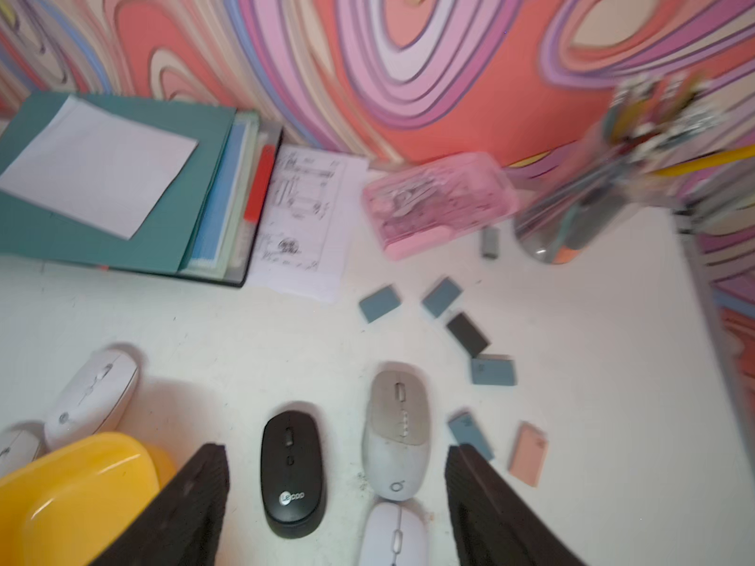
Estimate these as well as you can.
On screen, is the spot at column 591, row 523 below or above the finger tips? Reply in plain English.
In the 2D image, the spot at column 591, row 523 is below the finger tips.
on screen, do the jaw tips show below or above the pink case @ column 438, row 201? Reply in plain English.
In the image, the jaw tips are below the pink case @ column 438, row 201.
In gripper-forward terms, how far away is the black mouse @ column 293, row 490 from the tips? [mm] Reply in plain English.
For the fingertips to be even with the black mouse @ column 293, row 490, the arm must advance 117 millimeters.
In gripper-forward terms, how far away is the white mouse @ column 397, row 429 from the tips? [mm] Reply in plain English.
For the fingertips to be even with the white mouse @ column 397, row 429, the arm must advance 153 millimeters.
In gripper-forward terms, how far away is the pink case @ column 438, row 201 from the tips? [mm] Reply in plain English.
For the fingertips to be even with the pink case @ column 438, row 201, the arm must advance 367 millimeters.
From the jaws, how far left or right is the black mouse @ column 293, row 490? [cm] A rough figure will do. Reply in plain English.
With respect to the gripper tips, the lateral displacement of the black mouse @ column 293, row 490 is 5 centimeters to the left.
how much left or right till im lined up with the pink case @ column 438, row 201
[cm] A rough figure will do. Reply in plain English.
Compared with the fingertips, the pink case @ column 438, row 201 sits off to the side by 12 centimeters to the right.
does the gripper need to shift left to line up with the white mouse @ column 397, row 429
no
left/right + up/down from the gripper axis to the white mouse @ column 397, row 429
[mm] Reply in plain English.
The alignment correction needed for the white mouse @ column 397, row 429 in the tool frame is 51 millimeters to the right and 169 millimeters down.
